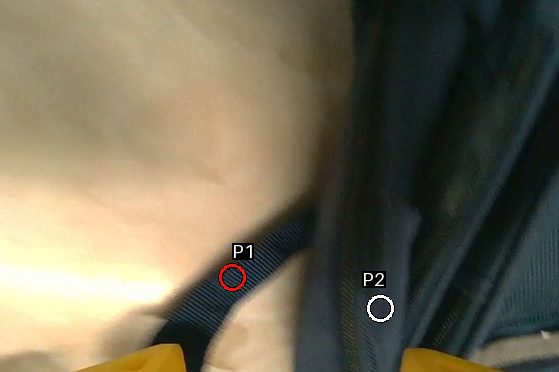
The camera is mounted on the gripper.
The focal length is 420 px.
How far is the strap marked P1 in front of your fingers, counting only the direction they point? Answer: 0.061 metres.
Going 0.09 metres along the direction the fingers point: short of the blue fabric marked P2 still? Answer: No.
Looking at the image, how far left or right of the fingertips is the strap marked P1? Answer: Left: 0.023 metres.
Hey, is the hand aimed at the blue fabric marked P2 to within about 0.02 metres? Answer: No.
